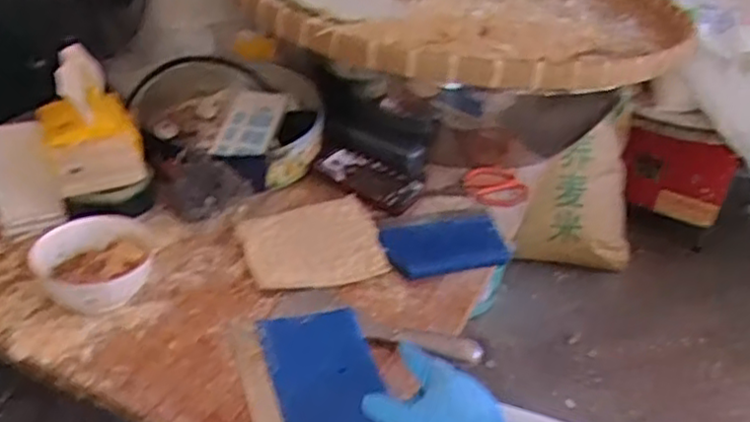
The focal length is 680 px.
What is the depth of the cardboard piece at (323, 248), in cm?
83.6
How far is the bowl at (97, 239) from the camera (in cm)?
73.1
